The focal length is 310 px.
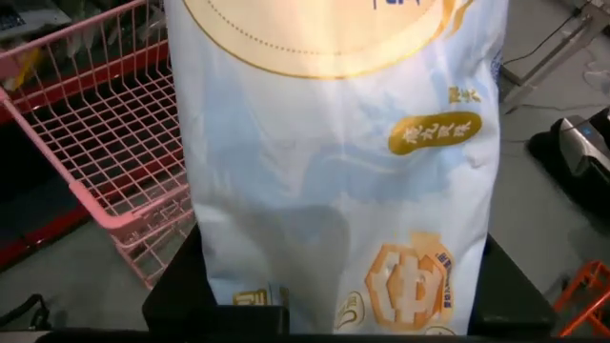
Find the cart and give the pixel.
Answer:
(105, 143)

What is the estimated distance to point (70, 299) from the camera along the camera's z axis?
0.88 meters

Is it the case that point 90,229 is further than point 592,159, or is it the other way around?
point 592,159

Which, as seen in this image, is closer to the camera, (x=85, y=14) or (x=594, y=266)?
(x=85, y=14)

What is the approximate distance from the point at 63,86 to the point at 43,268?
0.57 m

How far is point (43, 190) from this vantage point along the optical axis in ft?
2.97

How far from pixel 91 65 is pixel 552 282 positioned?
166.7 centimetres

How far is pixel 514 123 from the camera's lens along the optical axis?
1588 millimetres

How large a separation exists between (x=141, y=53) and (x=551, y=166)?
5.611 feet

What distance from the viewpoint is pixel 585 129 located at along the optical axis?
133.5 cm

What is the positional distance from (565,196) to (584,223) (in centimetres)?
13.3

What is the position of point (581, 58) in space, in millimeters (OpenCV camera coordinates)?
(1793, -735, 2012)

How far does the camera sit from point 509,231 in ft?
4.21

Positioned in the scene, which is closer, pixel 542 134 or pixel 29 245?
pixel 29 245

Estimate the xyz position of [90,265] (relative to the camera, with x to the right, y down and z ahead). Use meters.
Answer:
(-0.643, 0.281, 0.927)

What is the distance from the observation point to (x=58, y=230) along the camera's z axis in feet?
2.95

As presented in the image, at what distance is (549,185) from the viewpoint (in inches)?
56.89

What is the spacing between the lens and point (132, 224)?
0.37m
